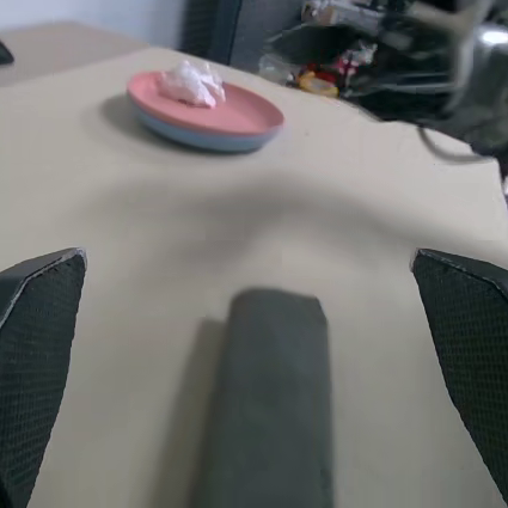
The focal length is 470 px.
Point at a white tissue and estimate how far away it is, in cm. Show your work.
Location: (194, 84)
Endpoints: (159, 81), (222, 86)
Apparent size = sqrt((222 - 159)^2 + (86 - 81)^2) = 63 px
True size: about 8.4 cm
Depth = focal length * true size / apparent size = 470 * 8.4 / 63 = 62.7 cm
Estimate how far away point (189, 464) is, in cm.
21.3
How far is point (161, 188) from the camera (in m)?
0.42
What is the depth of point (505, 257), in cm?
43.0
